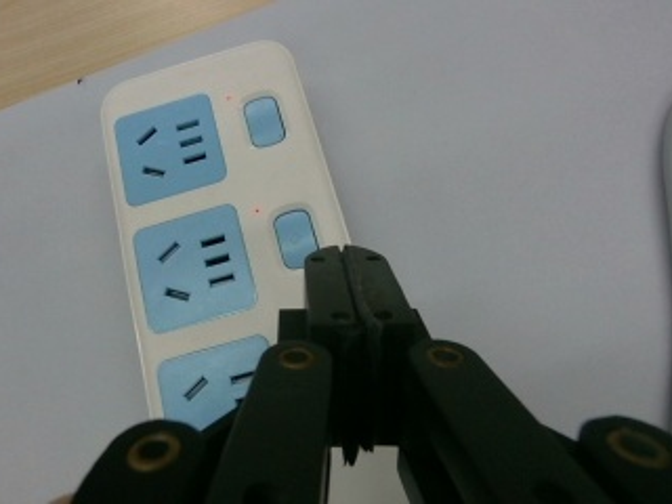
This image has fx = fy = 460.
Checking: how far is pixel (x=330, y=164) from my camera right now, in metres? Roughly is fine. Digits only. 0.17
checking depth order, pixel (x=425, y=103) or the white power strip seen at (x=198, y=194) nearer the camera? white power strip seen at (x=198, y=194)
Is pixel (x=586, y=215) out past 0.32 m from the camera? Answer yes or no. No.
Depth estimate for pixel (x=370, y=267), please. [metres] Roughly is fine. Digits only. 0.10
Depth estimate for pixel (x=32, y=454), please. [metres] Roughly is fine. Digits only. 0.15
